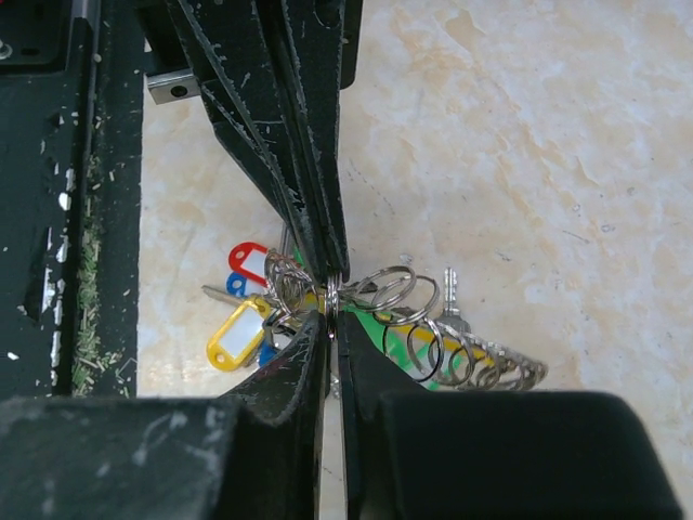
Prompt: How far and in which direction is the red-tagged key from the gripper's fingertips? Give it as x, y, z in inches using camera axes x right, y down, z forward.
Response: (-2.2, -0.9, 4.2)

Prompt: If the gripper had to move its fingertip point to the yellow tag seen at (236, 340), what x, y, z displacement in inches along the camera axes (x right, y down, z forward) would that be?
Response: (-2.2, 0.9, 3.3)

